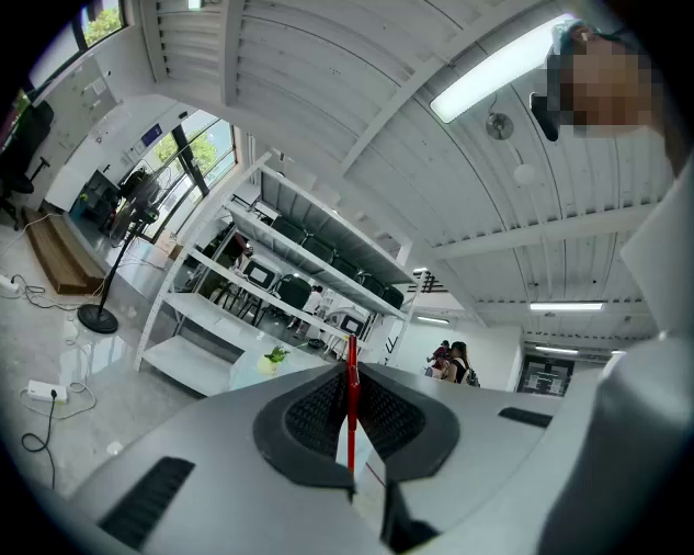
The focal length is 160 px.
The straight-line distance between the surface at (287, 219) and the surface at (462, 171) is 6.1 feet.
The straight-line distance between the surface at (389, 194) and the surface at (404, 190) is 0.8 feet.
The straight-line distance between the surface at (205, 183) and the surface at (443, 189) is 25.3 feet.
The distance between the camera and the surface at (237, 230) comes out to 5.2 feet.
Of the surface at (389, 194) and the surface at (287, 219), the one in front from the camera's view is the surface at (287, 219).
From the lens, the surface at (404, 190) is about 6.6 feet away.
